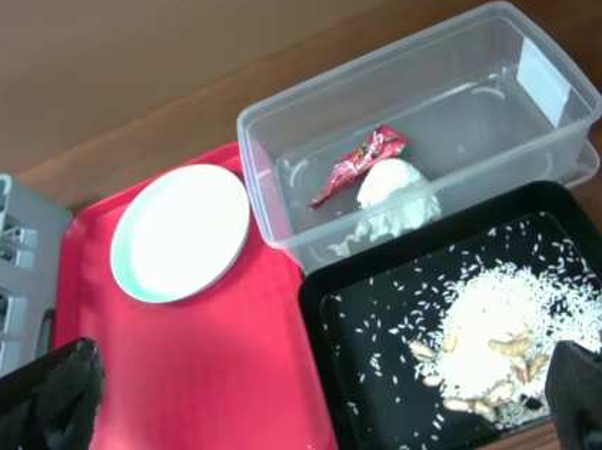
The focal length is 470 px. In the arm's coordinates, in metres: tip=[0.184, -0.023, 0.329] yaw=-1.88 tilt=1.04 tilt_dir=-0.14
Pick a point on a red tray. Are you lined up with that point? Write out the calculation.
Red tray: pixel (188, 363)
Where the gripper would land, going straight down: below the picture
Gap right in the picture ≈ -0.244 m
Gap up in the picture ≈ 0.089 m
Picture right, in the arm's axes = (cos(yaw), sin(yaw)) = (cos(-1.88), sin(-1.88)) = (-0.304, -0.953)
Picture up, in the arm's axes = (-sin(yaw), cos(yaw)) = (0.953, -0.304)
Move = gap right · picture right + gap up · picture up = -0.244 · (-0.304, -0.953) + 0.089 · (0.953, -0.304) = (0.159, 0.205) m
Target = tip + move = (0.184, -0.023) + (0.159, 0.205) = (0.343, 0.182) m
Length of the move = √(0.159² + 0.205²) = 0.259 m
Lined up (within 0.02 m)? 0.259 ≥ 0.02, so no
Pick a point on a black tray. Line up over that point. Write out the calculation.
Black tray: pixel (358, 350)
Where the gripper would land, going straight down: below the picture
Gap right in the picture ≈ -0.064 m
Gap up in the picture ≈ 0.092 m
Picture right, in the arm's axes = (cos(yaw), sin(yaw)) = (cos(-1.88), sin(-1.88)) = (-0.304, -0.953)
Picture up, in the arm's axes = (-sin(yaw), cos(yaw)) = (0.953, -0.304)
Move = gap right · picture right + gap up · picture up = -0.064 · (-0.304, -0.953) + 0.092 · (0.953, -0.304) = (0.107, 0.033) m
Target = tip + move = (0.184, -0.023) + (0.107, 0.033) = (0.291, 0.010) m
Length of the move = √(0.107² + 0.033²) = 0.112 m
Lined up before moving (within 0.02 m)? 0.112 ≥ 0.02, so no
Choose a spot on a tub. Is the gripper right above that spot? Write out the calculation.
Tub: pixel (544, 79)
Where the gripper would land, going straight down: below the picture
Gap right in the picture ≈ 0.146 m
Gap up in the picture ≈ 0.326 m
Picture right, in the arm's axes = (cos(yaw), sin(yaw)) = (cos(-1.88), sin(-1.88)) = (-0.304, -0.953)
Picture up, in the arm's axes = (-sin(yaw), cos(yaw)) = (0.953, -0.304)
Move = gap right · picture right + gap up · picture up = 0.146 · (-0.304, -0.953) + 0.326 · (0.953, -0.304) = (0.266, -0.238) m
Target = tip + move = (0.184, -0.023) + (0.266, -0.238) = (0.450, -0.261) m
Length of the move = √(0.266² + (-0.238)²) = 0.357 m
Lined up (within 0.02 m)? 0.357 ≥ 0.02, so no
